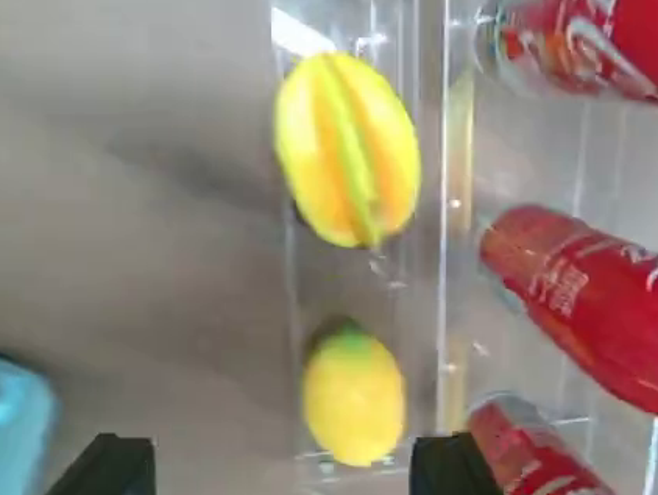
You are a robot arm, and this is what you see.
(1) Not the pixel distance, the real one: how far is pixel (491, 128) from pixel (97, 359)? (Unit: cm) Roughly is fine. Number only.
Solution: 28
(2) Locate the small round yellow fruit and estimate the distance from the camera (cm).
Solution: (354, 397), 33 cm
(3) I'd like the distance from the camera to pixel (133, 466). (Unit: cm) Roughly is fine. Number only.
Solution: 12
